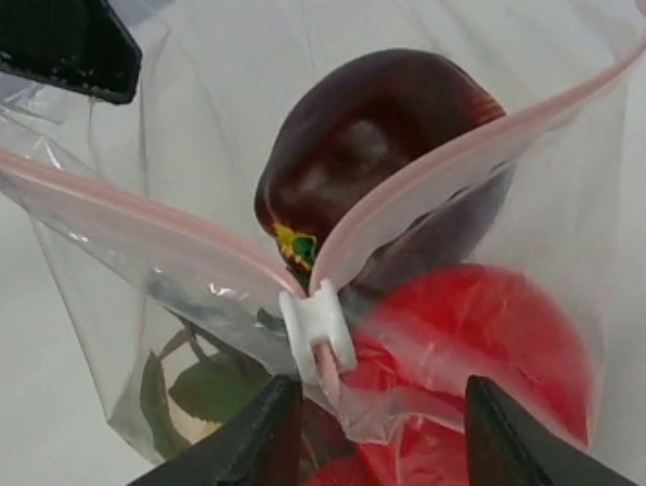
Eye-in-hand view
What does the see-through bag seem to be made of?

Clear plastic

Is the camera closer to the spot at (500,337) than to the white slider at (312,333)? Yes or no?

no

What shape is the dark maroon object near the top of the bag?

It is roundish, with a smooth, slightly lumpy outline.

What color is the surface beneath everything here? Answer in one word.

White

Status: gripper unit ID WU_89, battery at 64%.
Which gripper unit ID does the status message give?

The gripper unit ID is WU_89.

